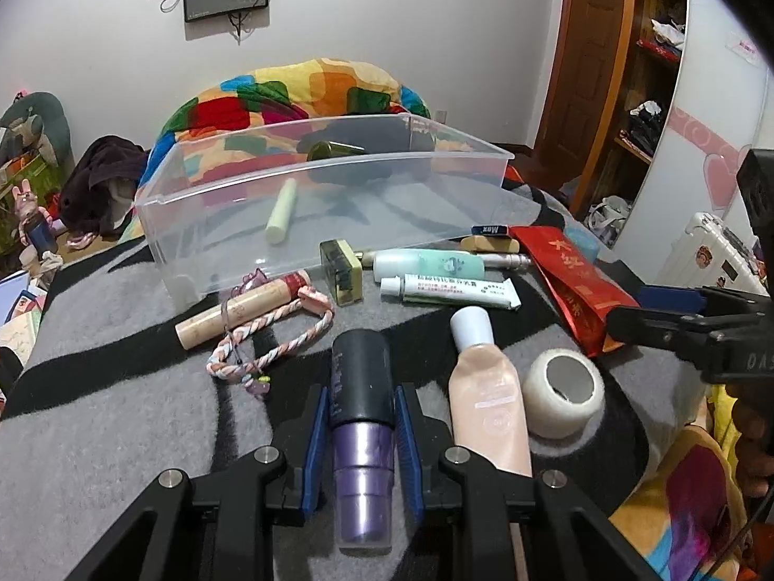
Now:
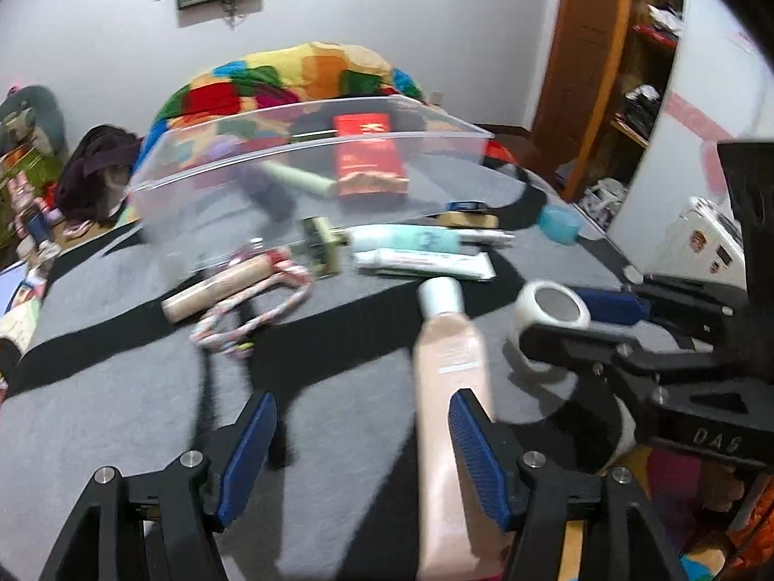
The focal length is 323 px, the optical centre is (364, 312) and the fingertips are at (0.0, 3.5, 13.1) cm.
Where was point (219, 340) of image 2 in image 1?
[235, 372]
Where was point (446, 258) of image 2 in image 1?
[473, 285]
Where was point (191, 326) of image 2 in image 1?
[205, 354]
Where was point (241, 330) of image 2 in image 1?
[261, 361]
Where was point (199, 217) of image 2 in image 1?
[209, 235]
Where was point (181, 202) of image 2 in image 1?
[190, 219]
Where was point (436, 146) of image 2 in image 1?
[455, 166]
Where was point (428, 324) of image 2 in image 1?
[461, 357]
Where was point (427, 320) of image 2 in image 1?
[461, 352]
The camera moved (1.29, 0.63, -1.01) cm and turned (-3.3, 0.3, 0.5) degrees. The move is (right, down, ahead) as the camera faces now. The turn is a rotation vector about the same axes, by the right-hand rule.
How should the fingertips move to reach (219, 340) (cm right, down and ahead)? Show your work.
In image 1: (235, 372)
Lens distortion: too large to triangulate
Depth by eye ≈ 15.4 cm
Right of the camera ≈ -7.4 cm
Down from the camera ≈ 1.5 cm
Offset = (right, down, depth) − fingertips = (-7.4, 1.5, 15.4) − (0.0, 3.5, 13.1) = (-7.4, -2.0, 2.3) cm
If I closed now, would that point be between the fingertips? no
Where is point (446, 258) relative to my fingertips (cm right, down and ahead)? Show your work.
In image 1: (473, 285)
Lens distortion: small
With the camera's turn undone = (473, 285) rotated by (3.3, -0.3, -0.5) degrees = (472, 265)
Shift in x = 472 − 446 = 26 px
Pixels from centre = 472 − 364 = 108 px
Depth = (focal length × move right − pixels from centre × move ahead) / shift = (323 × 1.29 − 108 × (-1.01)) / 26 = (416.67 − (-109.08)) / 26 = 525.75 / 26 = 20.2 cm
Right of the camera ≈ 5.3 cm
Down from the camera ≈ -3.5 cm
Offset = (right, down, depth) − fingertips = (5.3, -3.5, 20.2) − (0.0, 3.5, 13.1) = (5.3, -7.0, 7.1) cm
If I closed now, would that point be between the fingertips? no
